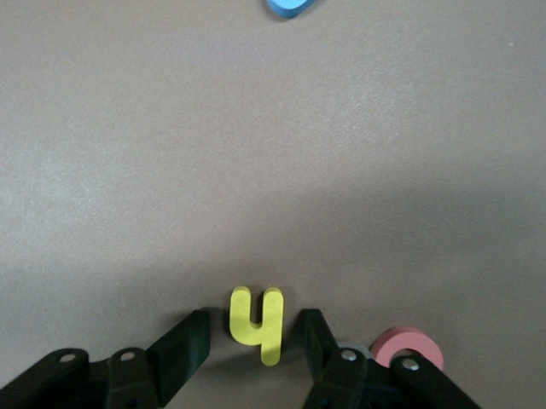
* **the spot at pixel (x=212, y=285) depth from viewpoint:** 15cm.
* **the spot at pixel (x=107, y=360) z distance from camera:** 11cm.
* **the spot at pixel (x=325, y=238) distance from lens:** 15cm.
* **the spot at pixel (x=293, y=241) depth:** 15cm.
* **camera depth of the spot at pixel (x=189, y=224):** 15cm.
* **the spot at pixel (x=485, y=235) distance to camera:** 16cm.
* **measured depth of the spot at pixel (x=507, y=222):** 16cm.
